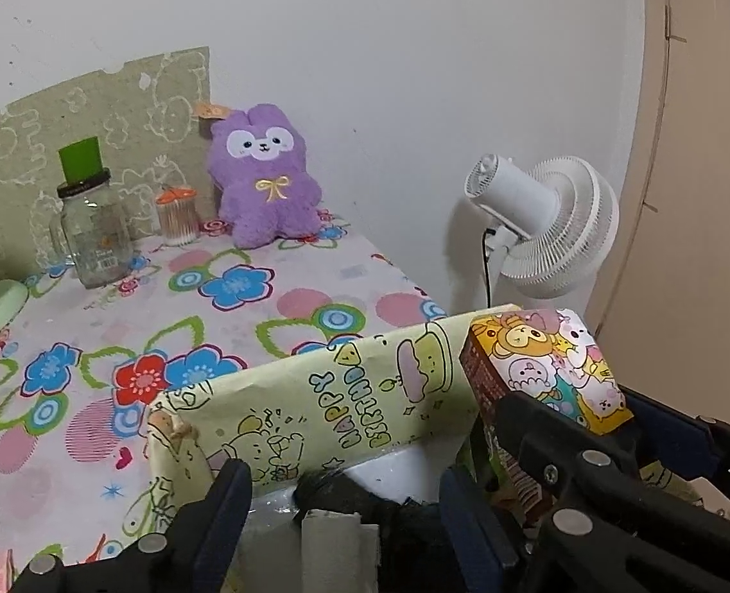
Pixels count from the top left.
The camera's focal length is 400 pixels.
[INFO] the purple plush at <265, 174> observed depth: 47.6 cm
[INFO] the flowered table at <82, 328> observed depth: 34.7 cm
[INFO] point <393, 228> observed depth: 75.9 cm
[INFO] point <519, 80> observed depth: 69.4 cm
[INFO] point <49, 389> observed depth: 26.9 cm
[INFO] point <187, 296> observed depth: 39.5 cm
